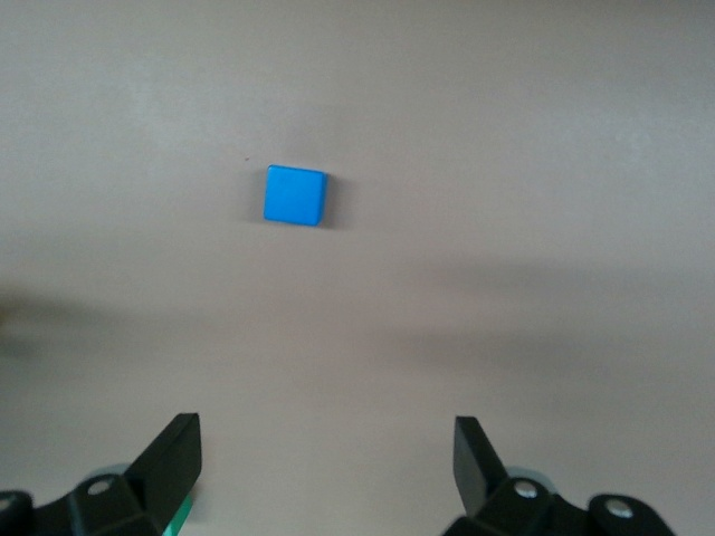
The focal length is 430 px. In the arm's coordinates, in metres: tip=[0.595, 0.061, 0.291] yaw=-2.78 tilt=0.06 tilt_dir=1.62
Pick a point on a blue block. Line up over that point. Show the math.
Blue block: pixel (296, 190)
Going straight down, the gripper lands at: (352, 277)
Gap right in the image: about -0.046 m
Gap up in the image: about 0.090 m
Image right, in the arm's axes = (cos(yaw), sin(yaw)) = (cos(-2.78), sin(-2.78)) = (-0.935, -0.354)
Image up, in the arm's axes = (-sin(yaw), cos(yaw)) = (0.354, -0.935)
Move = gap right * image right + gap up * image up = -0.046 * (-0.935, -0.354) + 0.090 * (0.354, -0.935) = (0.075, -0.068) m
Goal = tip + move = (0.595, 0.061) + (0.075, -0.068) = (0.670, -0.007) m
Length of the move = sqrt(0.075^2 + (-0.068)^2) = 0.101 m
Lined up before the move (within 0.02 m)? 0.101 >= 0.02, so no
